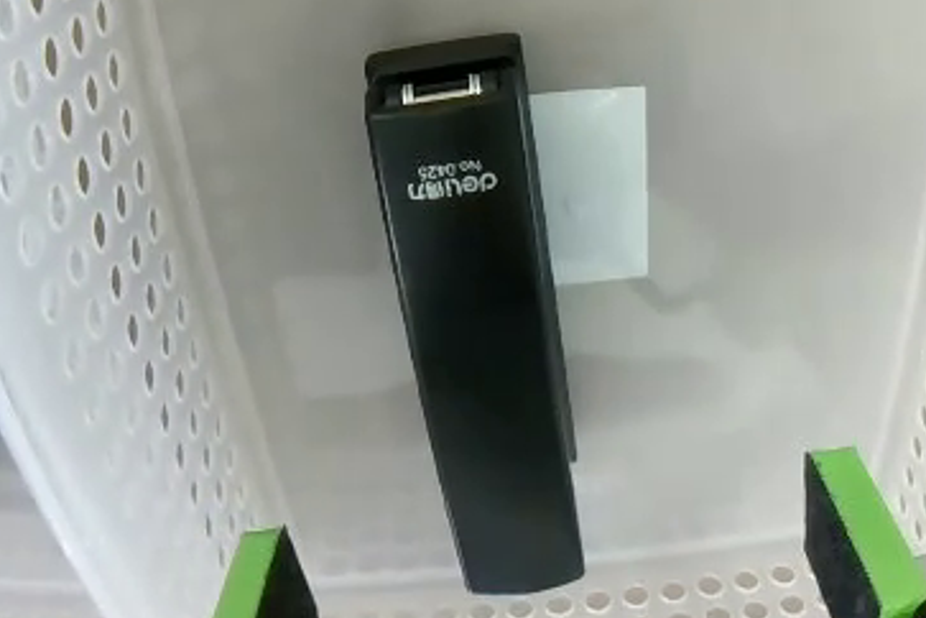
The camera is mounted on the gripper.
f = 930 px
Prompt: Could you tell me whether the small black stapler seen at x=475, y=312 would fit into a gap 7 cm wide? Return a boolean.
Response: True

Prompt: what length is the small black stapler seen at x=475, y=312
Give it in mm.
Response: 120 mm.

